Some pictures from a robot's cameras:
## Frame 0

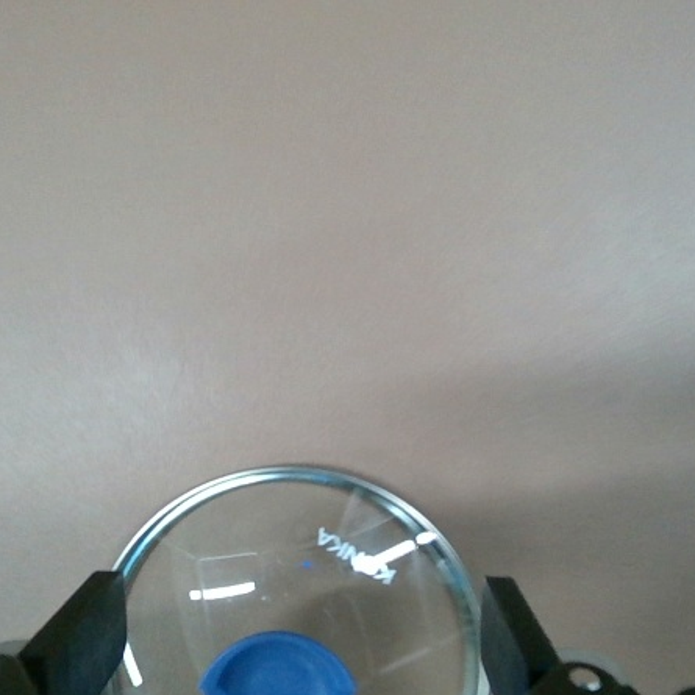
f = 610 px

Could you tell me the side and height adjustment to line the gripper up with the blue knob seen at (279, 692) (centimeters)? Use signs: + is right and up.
[-1.2, -5.4]
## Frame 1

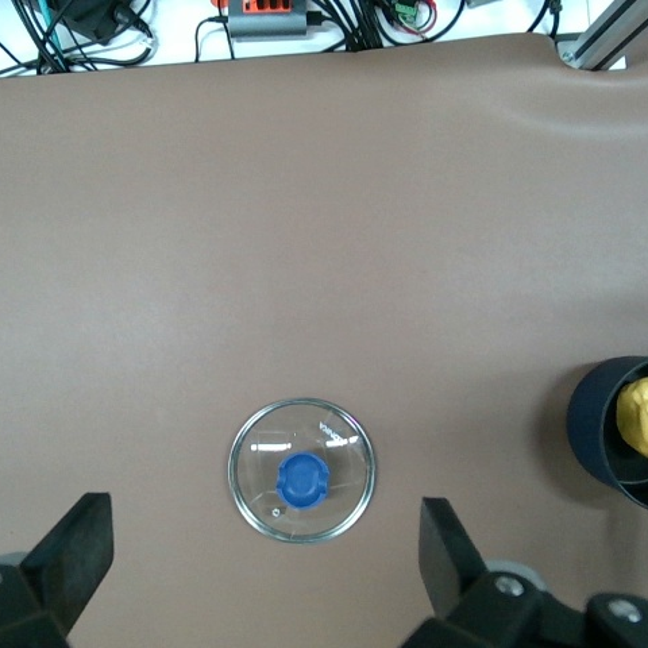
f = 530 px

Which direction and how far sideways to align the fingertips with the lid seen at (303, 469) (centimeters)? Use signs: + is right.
1.3
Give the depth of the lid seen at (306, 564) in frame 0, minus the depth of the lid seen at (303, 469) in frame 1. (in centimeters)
-30.8
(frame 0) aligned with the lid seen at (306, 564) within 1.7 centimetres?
nope
